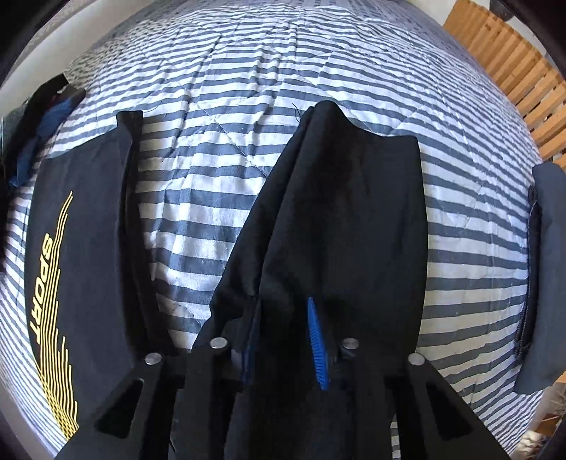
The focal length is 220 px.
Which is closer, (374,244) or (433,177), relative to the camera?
(374,244)

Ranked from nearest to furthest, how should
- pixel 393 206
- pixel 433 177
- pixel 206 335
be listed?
pixel 206 335
pixel 393 206
pixel 433 177

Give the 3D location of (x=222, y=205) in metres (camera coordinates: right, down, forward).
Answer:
(-0.041, -0.026, 0.139)

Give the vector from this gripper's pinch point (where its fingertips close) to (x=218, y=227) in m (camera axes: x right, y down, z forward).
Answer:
(-0.043, -0.048, 0.006)

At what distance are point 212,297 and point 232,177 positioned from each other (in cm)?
8.1

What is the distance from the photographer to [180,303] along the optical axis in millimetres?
125

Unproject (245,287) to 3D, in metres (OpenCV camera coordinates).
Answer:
(-0.021, 0.023, 0.116)

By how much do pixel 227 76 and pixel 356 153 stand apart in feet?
0.500

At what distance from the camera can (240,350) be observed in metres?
0.068

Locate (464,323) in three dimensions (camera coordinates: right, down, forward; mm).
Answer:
(146, 64, 123)

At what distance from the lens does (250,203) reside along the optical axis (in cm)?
13.9

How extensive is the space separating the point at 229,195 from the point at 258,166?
0.029 m

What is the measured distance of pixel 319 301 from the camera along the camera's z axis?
11.1cm

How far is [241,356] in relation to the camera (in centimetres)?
6.6

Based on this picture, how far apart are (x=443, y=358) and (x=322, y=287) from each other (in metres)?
0.119

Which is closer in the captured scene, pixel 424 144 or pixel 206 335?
pixel 206 335

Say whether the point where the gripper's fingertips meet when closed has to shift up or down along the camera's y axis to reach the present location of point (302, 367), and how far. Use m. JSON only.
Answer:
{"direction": "down", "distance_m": 0.032}

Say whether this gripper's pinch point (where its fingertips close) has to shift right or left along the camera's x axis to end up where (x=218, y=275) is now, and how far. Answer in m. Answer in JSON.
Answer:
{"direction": "left", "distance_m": 0.041}

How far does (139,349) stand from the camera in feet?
0.327

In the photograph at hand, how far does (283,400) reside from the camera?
4.00 inches

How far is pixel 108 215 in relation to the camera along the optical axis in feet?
0.421

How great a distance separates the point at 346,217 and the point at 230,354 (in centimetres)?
9.8

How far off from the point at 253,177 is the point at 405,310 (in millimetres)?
132

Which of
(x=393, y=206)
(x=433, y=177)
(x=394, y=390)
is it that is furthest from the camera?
(x=433, y=177)

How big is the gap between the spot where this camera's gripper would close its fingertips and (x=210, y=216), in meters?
0.074

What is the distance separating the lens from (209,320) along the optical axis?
0.371ft

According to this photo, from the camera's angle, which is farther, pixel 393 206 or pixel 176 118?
pixel 176 118
